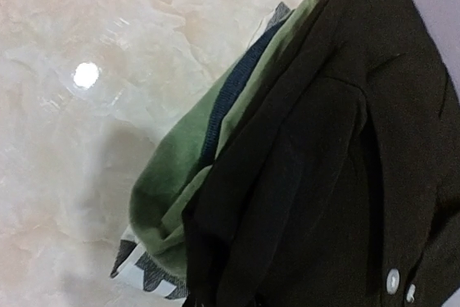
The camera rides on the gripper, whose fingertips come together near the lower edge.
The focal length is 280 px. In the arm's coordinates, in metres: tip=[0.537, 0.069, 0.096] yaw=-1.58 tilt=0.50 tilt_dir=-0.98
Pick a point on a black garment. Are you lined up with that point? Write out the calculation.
Black garment: at (326, 171)
Spot straight below the gripper: (224, 305)
Gap right in the image ≈ 0.041 m
Gap up in the image ≈ 0.046 m
Image right, in the arm's axes = (cos(yaw), sin(yaw)) = (cos(-1.58), sin(-1.58)) = (-0.009, -1.000)
Image up, in the arm's axes = (-sin(yaw), cos(yaw)) = (1.000, -0.009)
Move = gap right × image right + gap up × image up = 0.041 × (-0.009, -1.000) + 0.046 × (1.000, -0.009) = (0.046, -0.041) m
New position = tip + move = (0.537, 0.069) + (0.046, -0.041) = (0.583, 0.028) m
Distance to move = √(0.046² + (-0.041)²) = 0.062 m
Lined up (within 0.02 m)? 0.062 ≥ 0.02, so no
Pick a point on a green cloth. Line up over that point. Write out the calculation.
Green cloth: at (175, 191)
Spot straight below the gripper: (224, 305)
Gap right in the image ≈ -0.004 m
Gap up in the image ≈ 0.034 m
Image right, in the arm's axes = (cos(yaw), sin(yaw)) = (cos(-1.58), sin(-1.58)) = (-0.009, -1.000)
Image up, in the arm's axes = (-sin(yaw), cos(yaw)) = (1.000, -0.009)
Move = gap right × image right + gap up × image up = -0.004 × (-0.009, -1.000) + 0.034 × (1.000, -0.009) = (0.034, 0.004) m
New position = tip + move = (0.537, 0.069) + (0.034, 0.004) = (0.571, 0.073) m
Distance to move = √(0.034² + 0.004²) = 0.034 m
Lined up before the move (within 0.02 m)? 0.034 ≥ 0.02, so no
